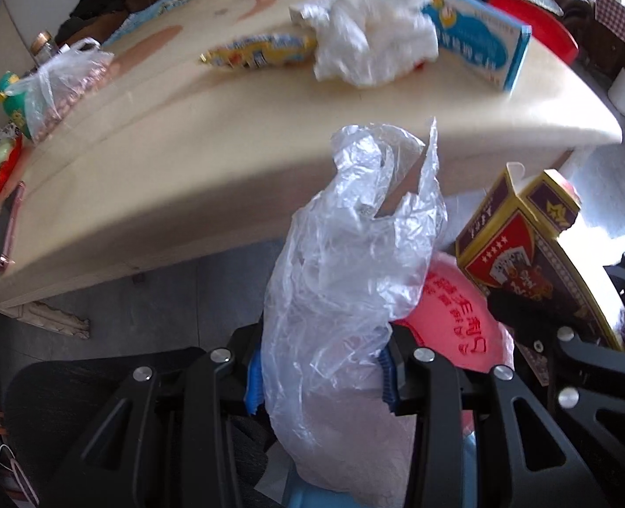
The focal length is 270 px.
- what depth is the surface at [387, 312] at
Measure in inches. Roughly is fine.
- 3 in
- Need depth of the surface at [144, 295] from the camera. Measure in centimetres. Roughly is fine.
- 66 cm
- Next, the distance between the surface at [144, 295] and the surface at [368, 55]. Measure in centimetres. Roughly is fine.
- 78 cm
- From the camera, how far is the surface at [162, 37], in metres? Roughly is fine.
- 0.31 m
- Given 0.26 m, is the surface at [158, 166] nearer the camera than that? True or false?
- true
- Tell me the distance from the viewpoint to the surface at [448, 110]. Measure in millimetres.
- 147 mm
